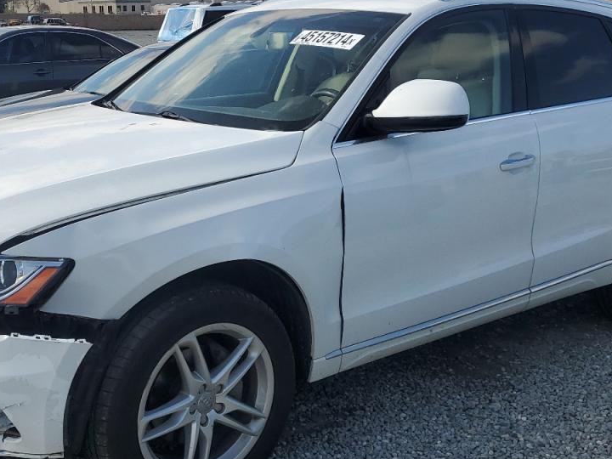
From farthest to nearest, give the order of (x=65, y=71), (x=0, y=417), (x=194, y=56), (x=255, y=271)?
1. (x=65, y=71)
2. (x=194, y=56)
3. (x=255, y=271)
4. (x=0, y=417)

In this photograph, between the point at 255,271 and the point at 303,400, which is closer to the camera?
the point at 255,271

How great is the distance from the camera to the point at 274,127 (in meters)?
3.28

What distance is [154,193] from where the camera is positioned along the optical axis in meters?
2.76

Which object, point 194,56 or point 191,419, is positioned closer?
point 191,419

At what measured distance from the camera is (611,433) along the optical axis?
362 cm

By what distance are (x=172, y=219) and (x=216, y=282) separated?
0.29 m

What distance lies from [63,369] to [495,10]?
2611 mm

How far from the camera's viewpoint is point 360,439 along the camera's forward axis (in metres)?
3.51

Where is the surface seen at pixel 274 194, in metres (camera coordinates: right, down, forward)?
(-0.11, -0.12, 2.97)

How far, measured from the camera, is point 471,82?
12.5 feet

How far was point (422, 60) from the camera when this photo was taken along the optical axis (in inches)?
142

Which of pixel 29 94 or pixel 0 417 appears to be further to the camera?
pixel 29 94

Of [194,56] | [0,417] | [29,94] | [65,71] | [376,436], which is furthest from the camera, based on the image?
[65,71]

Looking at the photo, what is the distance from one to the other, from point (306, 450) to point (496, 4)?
2199 mm

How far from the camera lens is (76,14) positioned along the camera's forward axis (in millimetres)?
76468

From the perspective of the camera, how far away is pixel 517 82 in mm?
3965

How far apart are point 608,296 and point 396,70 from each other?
203 centimetres

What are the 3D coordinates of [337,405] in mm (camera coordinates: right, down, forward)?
(138, 798, 3810)

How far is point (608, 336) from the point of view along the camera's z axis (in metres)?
4.71

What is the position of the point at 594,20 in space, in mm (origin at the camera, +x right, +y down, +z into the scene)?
(1488, -1079, 4499)

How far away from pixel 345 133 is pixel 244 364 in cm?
97

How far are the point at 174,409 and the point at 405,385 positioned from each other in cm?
154
